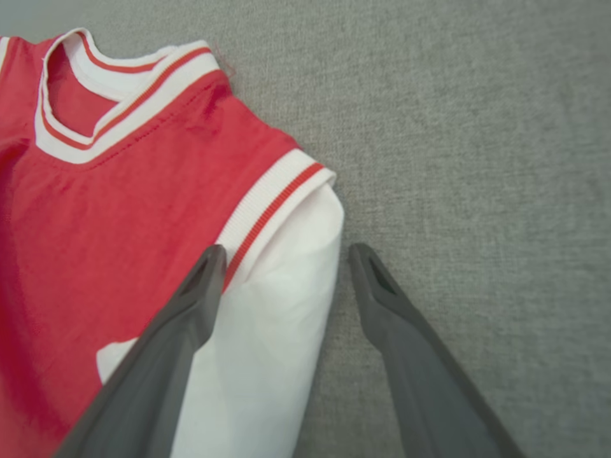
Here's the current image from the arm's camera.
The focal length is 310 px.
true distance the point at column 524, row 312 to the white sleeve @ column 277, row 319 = 6.4 centimeters
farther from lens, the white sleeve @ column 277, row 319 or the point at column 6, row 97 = the point at column 6, row 97
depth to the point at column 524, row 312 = 8.2 centimeters
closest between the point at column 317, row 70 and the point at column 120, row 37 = the point at column 317, row 70
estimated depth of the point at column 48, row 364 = 10.7 centimeters
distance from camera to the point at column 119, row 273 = 11.4 centimeters
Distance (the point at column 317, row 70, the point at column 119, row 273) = 10.6 centimeters
